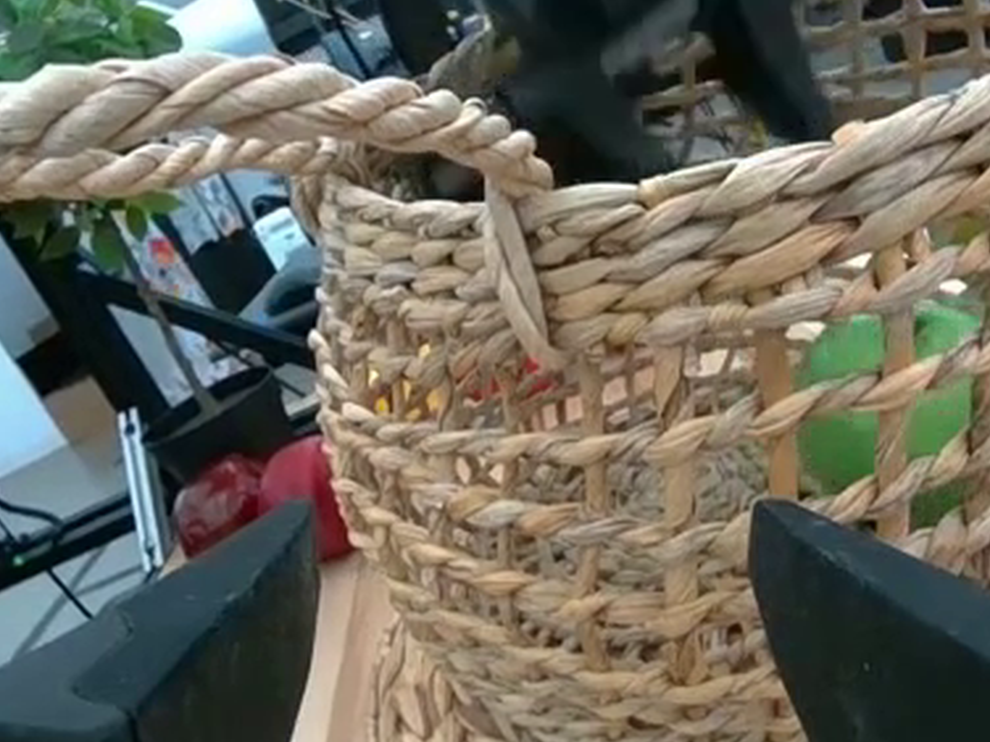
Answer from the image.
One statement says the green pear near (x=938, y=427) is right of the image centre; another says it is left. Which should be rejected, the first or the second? the second
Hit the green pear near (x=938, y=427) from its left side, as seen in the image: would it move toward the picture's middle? no
